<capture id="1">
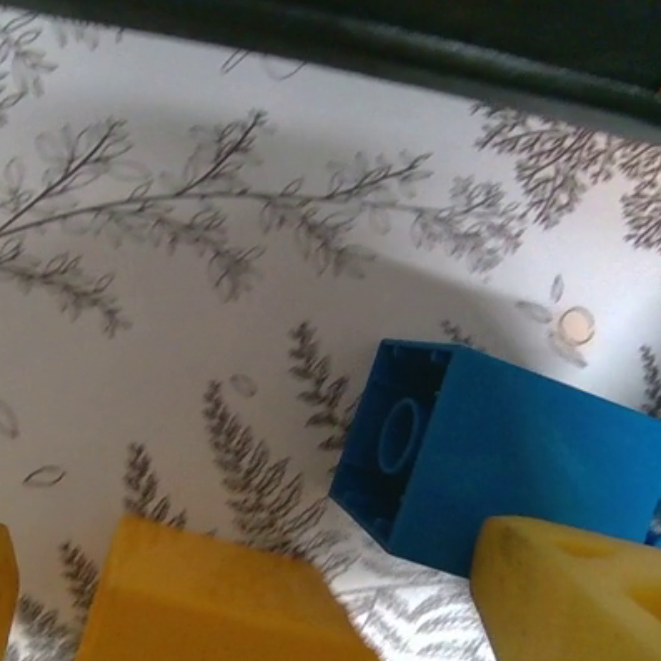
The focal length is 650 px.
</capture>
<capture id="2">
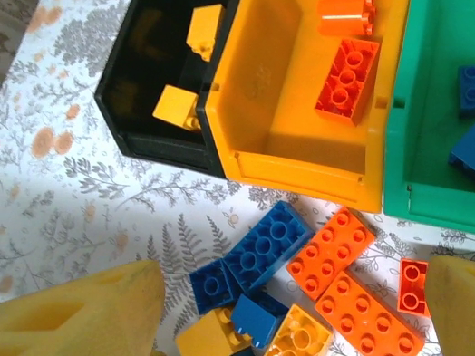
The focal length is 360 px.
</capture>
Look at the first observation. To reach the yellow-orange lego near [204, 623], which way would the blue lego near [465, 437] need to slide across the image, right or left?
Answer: left
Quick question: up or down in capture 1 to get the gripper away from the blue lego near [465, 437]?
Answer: down
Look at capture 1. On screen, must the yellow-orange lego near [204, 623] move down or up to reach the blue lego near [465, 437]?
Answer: up
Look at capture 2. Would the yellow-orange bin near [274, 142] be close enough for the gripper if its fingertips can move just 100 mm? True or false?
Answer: false
